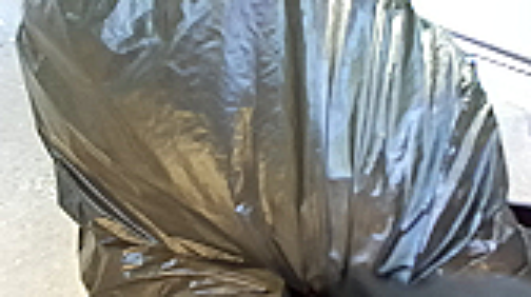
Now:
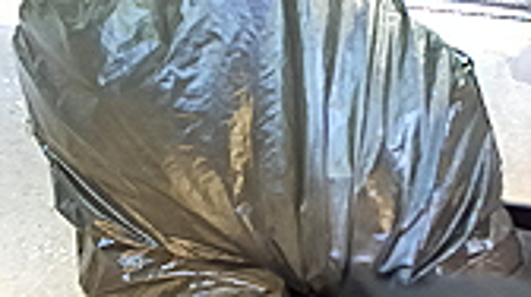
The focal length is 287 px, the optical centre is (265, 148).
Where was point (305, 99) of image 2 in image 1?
[306, 99]
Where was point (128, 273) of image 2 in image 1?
[128, 270]
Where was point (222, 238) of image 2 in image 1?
[223, 238]
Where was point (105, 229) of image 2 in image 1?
[107, 225]
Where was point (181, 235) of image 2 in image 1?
[183, 235]
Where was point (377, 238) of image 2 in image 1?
[377, 238]
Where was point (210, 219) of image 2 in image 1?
[212, 219]
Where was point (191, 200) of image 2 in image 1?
[191, 199]
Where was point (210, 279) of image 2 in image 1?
[210, 278]
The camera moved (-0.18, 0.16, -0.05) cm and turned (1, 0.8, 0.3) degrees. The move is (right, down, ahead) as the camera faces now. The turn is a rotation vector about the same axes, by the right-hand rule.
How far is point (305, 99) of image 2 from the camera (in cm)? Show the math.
In image 1: (306, 99)
Lens distortion: small
Corrected for the turn = (306, 99) rotated by (-1, -0.8, -0.3) degrees = (302, 104)
Disparity in y = 104 - 99 = 5 px, too small to triangulate
Estimated depth ≈ 12.9 cm
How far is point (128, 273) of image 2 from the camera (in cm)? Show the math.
In image 1: (128, 270)
Lens distortion: small
Corrected for the turn = (128, 270) rotated by (-1, -0.8, -0.3) degrees = (123, 278)
Disparity in x = 123 - 128 = -5 px, too small to triangulate
Estimated depth ≈ 15.1 cm
